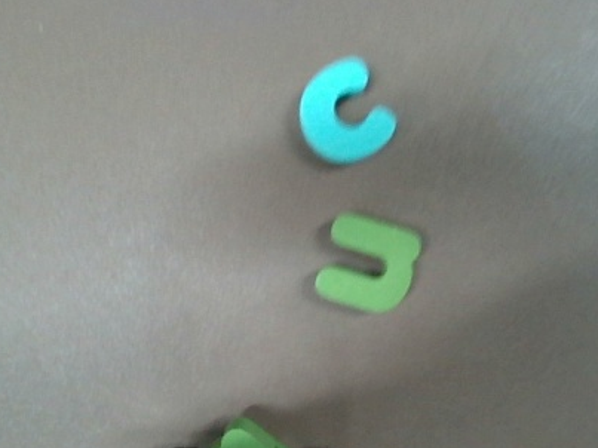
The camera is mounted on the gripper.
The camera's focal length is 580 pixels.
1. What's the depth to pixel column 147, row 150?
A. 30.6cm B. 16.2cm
B. 16.2cm
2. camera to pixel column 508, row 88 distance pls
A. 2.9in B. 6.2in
B. 6.2in
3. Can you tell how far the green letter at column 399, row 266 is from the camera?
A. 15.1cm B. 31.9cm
A. 15.1cm
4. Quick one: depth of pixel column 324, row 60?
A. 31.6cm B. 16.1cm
B. 16.1cm
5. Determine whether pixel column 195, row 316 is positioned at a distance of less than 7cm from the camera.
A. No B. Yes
A. No
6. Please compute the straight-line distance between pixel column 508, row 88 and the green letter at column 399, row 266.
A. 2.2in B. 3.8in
A. 2.2in
